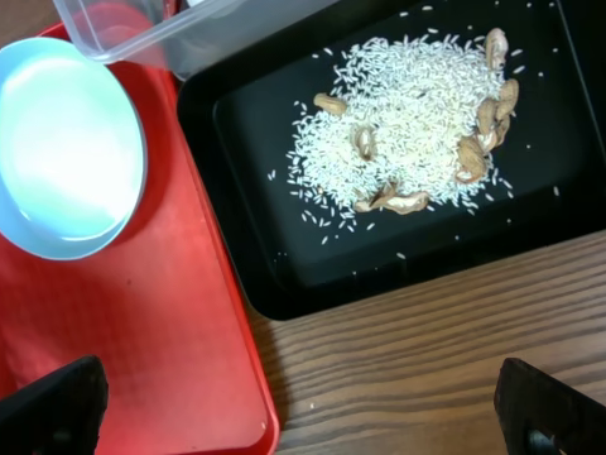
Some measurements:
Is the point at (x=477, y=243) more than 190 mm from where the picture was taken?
Yes.
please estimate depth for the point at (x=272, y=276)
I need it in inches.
~13 in.
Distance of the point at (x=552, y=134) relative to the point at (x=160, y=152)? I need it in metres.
~0.29 m.
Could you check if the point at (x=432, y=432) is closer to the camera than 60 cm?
Yes.
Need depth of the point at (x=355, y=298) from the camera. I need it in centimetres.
~29 cm.
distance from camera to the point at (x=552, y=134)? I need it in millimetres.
~269 mm.
